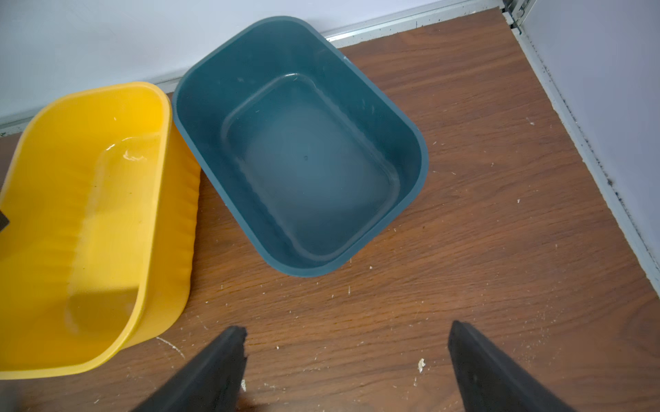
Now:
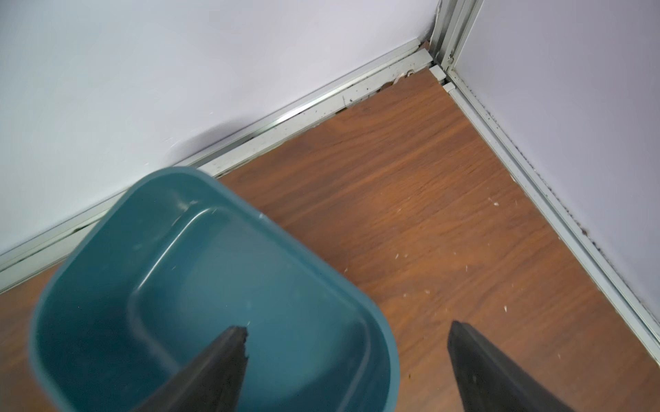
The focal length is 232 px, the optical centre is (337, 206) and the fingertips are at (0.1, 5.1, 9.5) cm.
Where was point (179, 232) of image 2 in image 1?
[268, 84]
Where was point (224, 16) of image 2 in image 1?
out of view
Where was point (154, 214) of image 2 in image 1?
[259, 56]
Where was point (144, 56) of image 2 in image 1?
out of view
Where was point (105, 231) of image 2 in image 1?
[228, 51]
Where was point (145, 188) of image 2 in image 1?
[263, 27]
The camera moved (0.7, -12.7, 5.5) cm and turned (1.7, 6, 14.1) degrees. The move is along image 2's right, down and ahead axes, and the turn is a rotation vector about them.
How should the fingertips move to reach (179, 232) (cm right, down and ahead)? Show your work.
Same point in image 1: (268, 84)
Lens distortion: small, but non-square pixels can throw off triangulation
Depth by eye ≈ 22.7 cm
Right of the camera = (x - centre x) * depth / focal length = (179 - 337) * 22.7 / 232 = -15.5 cm
Down from the camera = (y - centre y) * depth / focal length = (232 - 206) * 22.7 / 232 = 2.5 cm
Offset = (right, down, depth) - fingertips = (-15.5, 2.5, 22.7) - (0.1, 5.1, 9.5) = (-15.6, -2.6, 13.2) cm
Between the fingers? no
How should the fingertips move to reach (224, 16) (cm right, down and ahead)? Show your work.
Same point in image 1: out of view, so can't triangulate
Depth by eye ≈ 17.6 cm
Right of the camera ≈ -8.6 cm
Down from the camera ≈ -13.5 cm
Offset = (right, down, depth) - fingertips = (-8.6, -13.5, 17.6) - (0.1, 5.1, 9.5) = (-8.7, -18.6, 8.1) cm
Between the fingers? no
